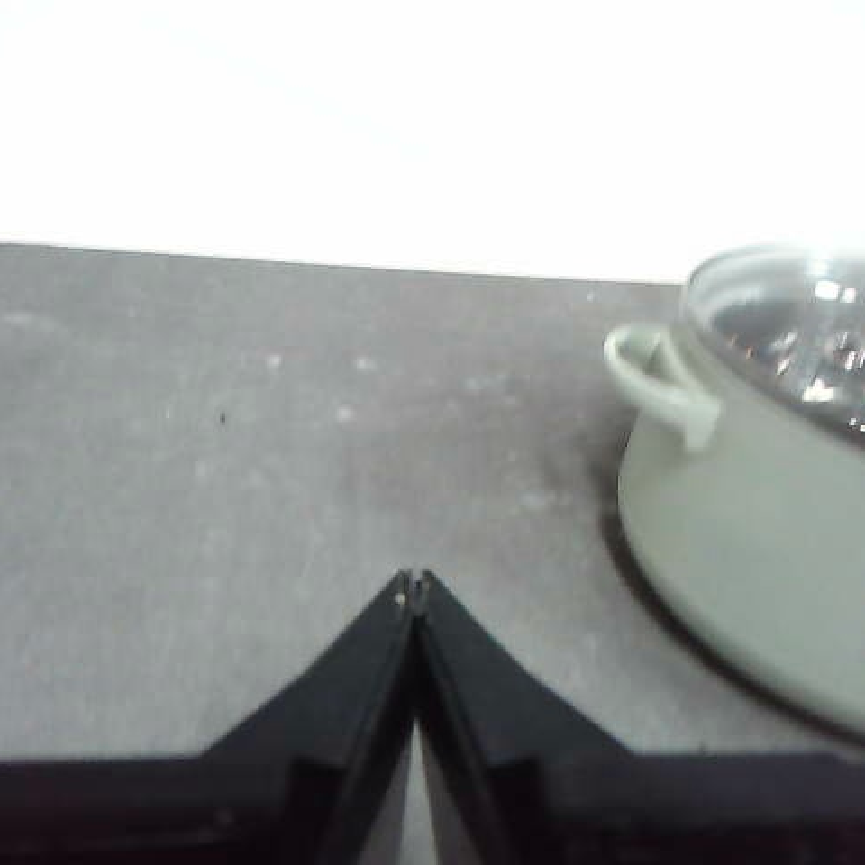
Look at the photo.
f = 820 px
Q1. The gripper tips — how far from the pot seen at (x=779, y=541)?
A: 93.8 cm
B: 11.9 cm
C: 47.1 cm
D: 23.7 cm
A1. D: 23.7 cm

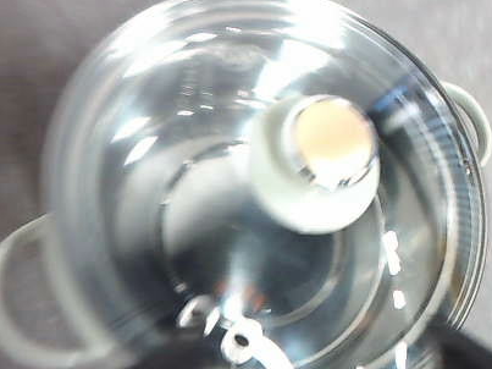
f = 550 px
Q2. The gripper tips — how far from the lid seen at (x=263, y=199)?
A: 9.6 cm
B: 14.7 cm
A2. B: 14.7 cm

